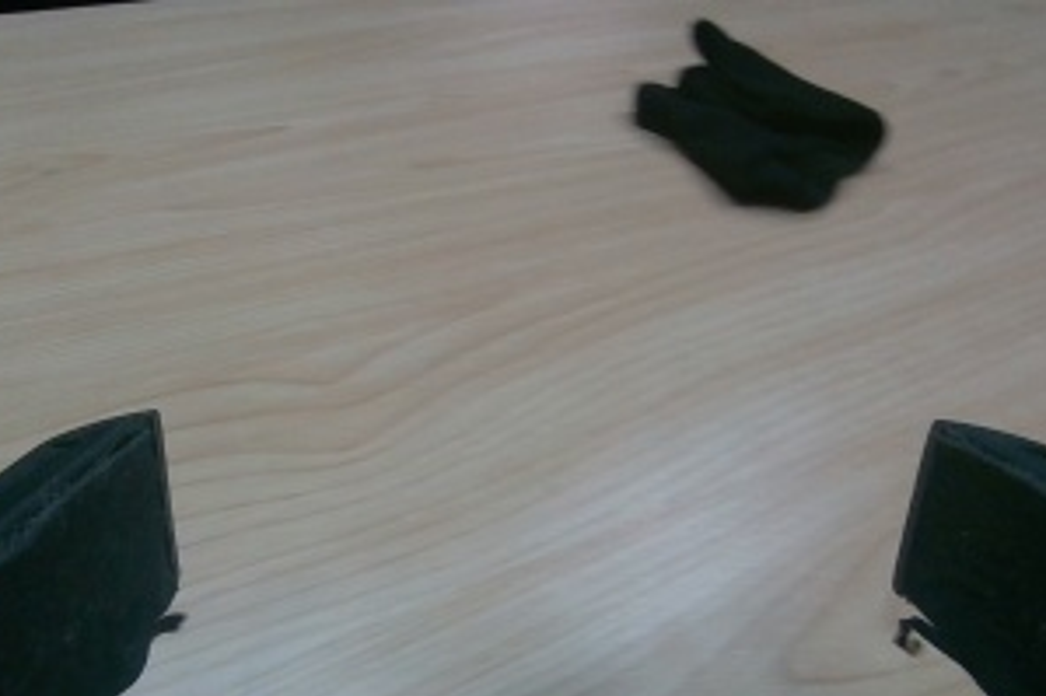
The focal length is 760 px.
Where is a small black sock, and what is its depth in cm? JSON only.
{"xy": [750, 159], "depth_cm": 27.4}
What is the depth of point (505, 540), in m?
0.17
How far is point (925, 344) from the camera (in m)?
0.22
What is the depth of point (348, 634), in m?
0.15
